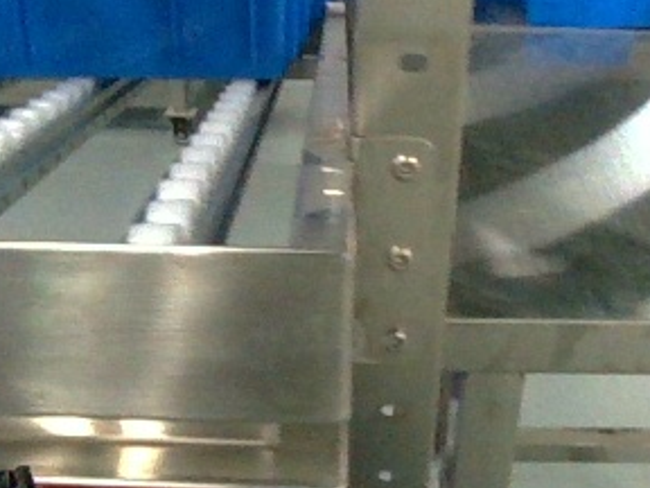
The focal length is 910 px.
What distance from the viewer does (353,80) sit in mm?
429

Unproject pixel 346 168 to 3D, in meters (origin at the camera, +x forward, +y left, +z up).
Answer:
(0.412, -0.009, 0.034)

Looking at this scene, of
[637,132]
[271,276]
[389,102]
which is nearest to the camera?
[271,276]

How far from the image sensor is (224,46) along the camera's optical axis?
775 mm

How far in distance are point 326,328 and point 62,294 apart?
0.090m

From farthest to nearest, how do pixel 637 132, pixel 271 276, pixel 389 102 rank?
pixel 637 132
pixel 389 102
pixel 271 276

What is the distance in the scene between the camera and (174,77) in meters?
0.787

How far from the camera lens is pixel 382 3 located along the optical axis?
0.388m

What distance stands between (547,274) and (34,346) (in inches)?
13.72

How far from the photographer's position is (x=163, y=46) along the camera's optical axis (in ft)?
2.550

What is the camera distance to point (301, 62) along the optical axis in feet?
2.647

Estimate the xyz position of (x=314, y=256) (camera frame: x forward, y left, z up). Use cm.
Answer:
(30.1, 0.4, -0.4)

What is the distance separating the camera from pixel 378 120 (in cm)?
41.0

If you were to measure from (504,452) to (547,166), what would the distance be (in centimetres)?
24.3

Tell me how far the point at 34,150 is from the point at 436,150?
333mm

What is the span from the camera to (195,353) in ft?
1.020

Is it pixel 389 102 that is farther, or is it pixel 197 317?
pixel 389 102

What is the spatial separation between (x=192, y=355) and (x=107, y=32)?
530 millimetres

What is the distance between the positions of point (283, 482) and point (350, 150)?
0.527 ft

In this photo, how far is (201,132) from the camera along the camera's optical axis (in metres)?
0.603

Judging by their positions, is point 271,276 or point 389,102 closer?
point 271,276

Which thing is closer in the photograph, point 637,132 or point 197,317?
point 197,317

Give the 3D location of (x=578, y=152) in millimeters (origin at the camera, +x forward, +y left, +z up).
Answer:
(743, -204, 73)
